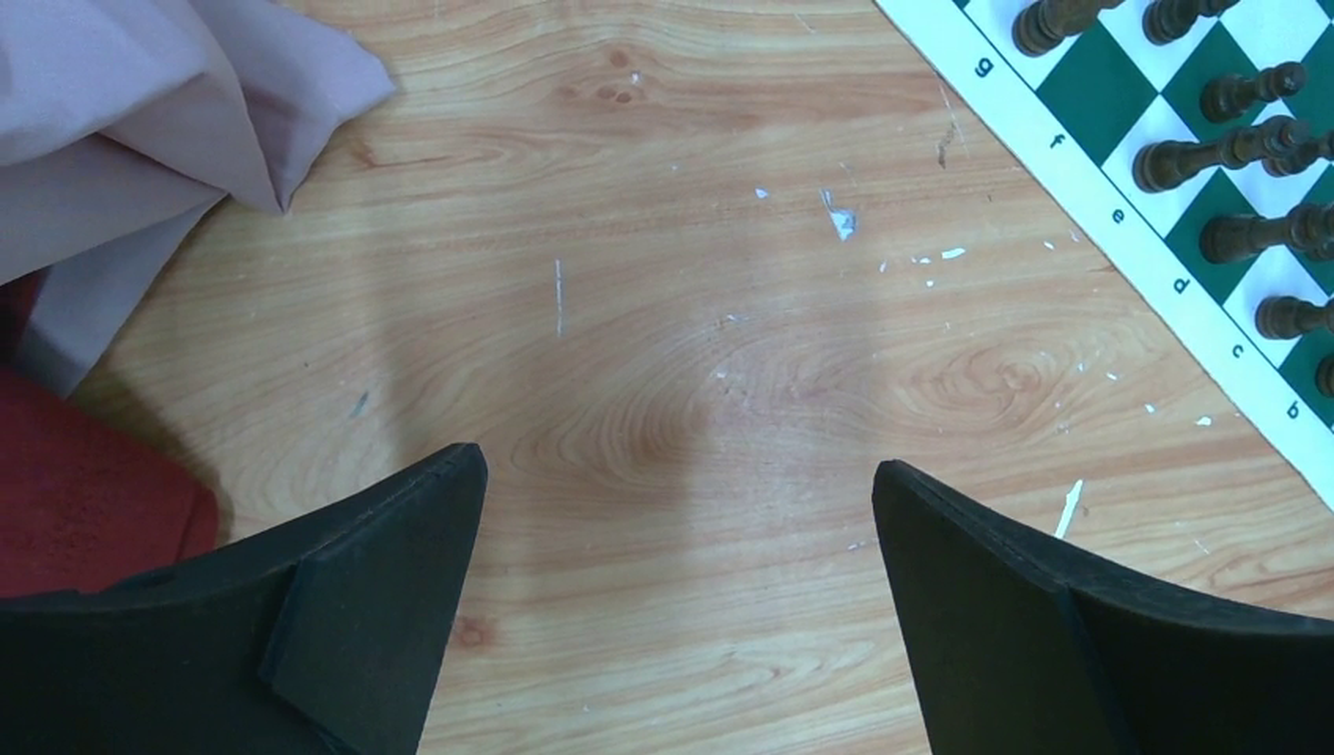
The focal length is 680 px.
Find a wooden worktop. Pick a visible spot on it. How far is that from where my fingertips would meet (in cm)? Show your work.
Where the fingertips would meet: at (675, 468), depth ≈ 14.9 cm
Wooden worktop: at (661, 315), depth ≈ 21.1 cm
Ahead = object depth - fingertip depth = 21.1 - 14.9 = 6.2 cm
Right of the fingertips ≈ -0.5 cm
Down from the fingertips ≈ -4.0 cm
Distance = √(ahead² + right² + down²) = √(6.2² + (-0.5)² + (-4.0)²) = 7.4 cm
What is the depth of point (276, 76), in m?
0.17
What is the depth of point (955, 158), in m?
0.23
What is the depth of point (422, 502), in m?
0.12
